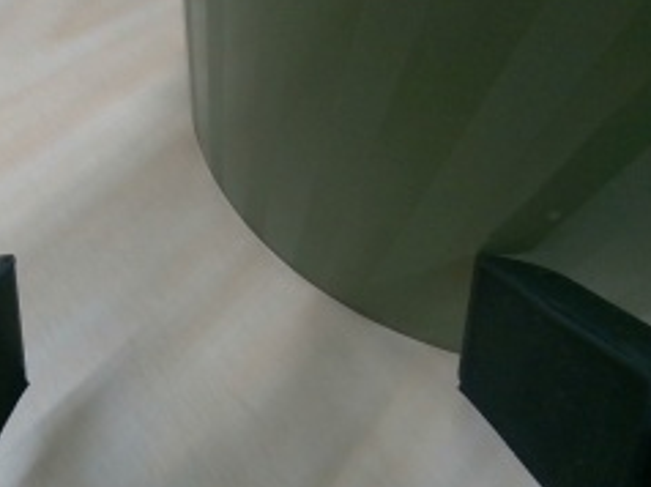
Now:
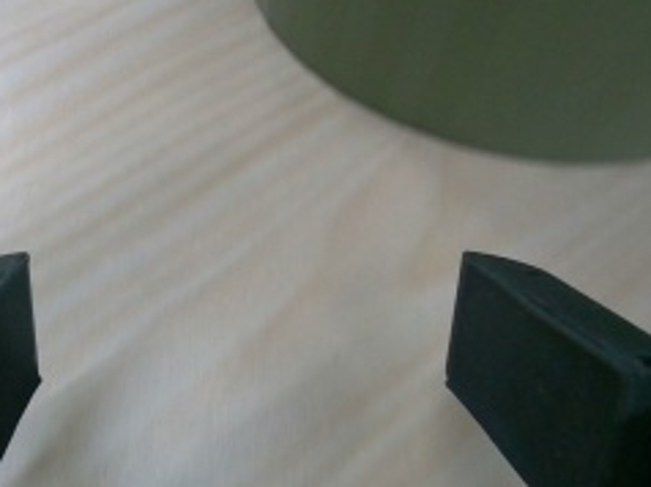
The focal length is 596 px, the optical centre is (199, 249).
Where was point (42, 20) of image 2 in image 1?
out of view
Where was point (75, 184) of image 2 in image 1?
out of view
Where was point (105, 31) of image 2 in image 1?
out of view
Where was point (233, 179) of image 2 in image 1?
out of view
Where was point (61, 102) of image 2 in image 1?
out of view
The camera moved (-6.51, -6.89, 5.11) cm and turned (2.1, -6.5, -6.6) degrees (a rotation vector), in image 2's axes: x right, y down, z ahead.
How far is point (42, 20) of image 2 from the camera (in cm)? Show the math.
In image 1: out of view, so can't triangulate
Estimated depth ≈ 18.8 cm
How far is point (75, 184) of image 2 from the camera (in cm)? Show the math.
In image 1: out of view, so can't triangulate
Estimated depth ≈ 15.2 cm
